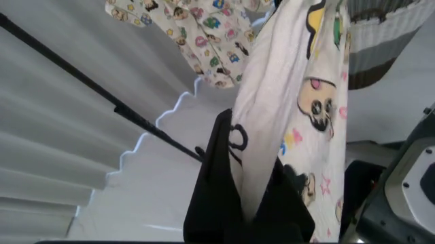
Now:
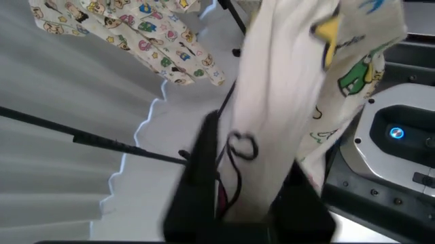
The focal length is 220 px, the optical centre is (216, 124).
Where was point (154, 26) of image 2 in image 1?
[218, 23]
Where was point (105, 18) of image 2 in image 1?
[176, 9]
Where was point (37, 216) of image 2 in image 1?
[50, 170]
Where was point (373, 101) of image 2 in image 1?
[431, 151]
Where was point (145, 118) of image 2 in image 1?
[171, 108]
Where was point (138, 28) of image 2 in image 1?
[203, 22]
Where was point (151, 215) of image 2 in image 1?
[152, 201]
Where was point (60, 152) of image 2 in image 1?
[88, 117]
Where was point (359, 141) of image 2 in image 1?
[407, 186]
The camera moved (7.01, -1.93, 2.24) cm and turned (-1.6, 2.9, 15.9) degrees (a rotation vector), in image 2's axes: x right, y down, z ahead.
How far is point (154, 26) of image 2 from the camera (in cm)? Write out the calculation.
In image 1: (218, 23)
Lens distortion: small
Without the rotation = (218, 23) rotated by (1.6, -2.9, -15.9) degrees = (178, 20)
Disparity in x = 178 - 154 = 24 px
Pixels from centre = 178 - 216 = -38 px
Depth = (focal length * move right - pixels from centre * move ahead) / disparity = (220 * 7.01 - (-38) * 2.24) / 24 = (1542.2 - (-85.12)) / 24 = 1627.32 / 24 = 67.8 cm
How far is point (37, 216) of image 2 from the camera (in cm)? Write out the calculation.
In image 1: (50, 170)
Lens distortion: small
Without the rotation = (50, 170) rotated by (1.6, -2.9, -15.9) degrees = (53, 212)
Disparity in x = 53 - 37 = 16 px
Pixels from centre = 53 - 216 = -163 px
Depth = (focal length * move right - pixels from centre * move ahead) / disparity = (220 * 7.01 - (-163) * 2.24) / 16 = (1542.2 - (-365.12)) / 16 = 1907.32 / 16 = 119.2 cm
